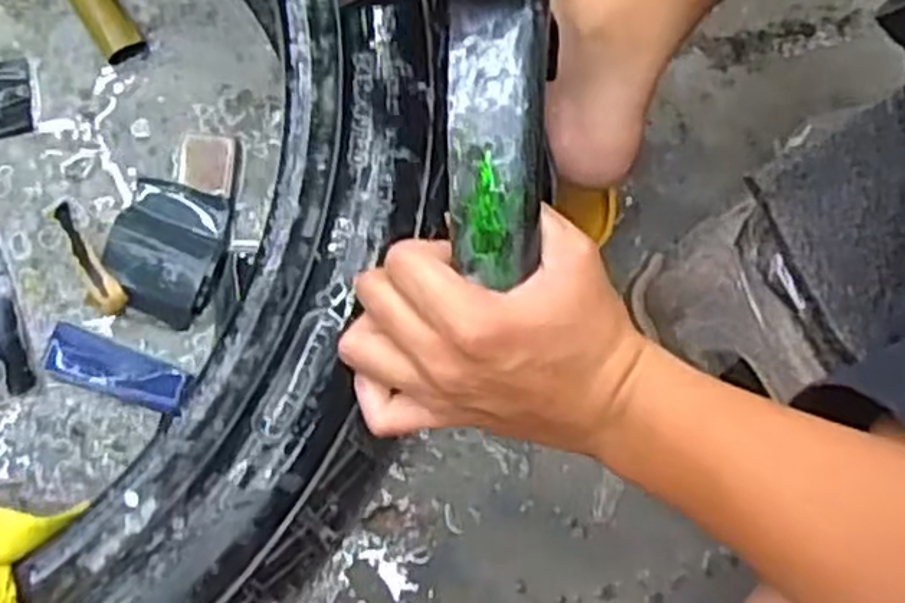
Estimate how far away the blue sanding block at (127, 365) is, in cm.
62.8
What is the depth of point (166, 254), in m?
0.624
